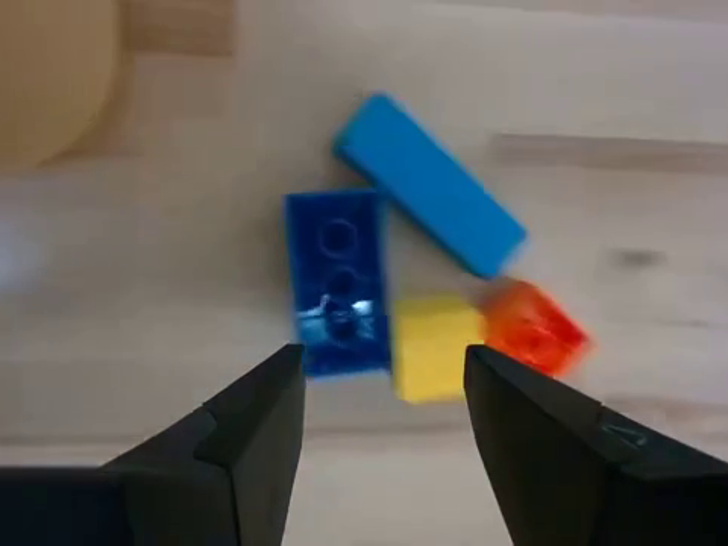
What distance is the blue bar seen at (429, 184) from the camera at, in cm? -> 17.3 centimeters
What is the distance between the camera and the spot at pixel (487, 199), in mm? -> 179 millimeters
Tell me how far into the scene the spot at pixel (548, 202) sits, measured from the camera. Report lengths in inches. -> 7.8 inches
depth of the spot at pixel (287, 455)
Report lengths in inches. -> 3.4 inches
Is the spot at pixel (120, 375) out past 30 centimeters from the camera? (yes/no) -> No
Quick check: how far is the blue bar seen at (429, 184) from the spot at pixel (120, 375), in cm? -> 13.6 centimeters
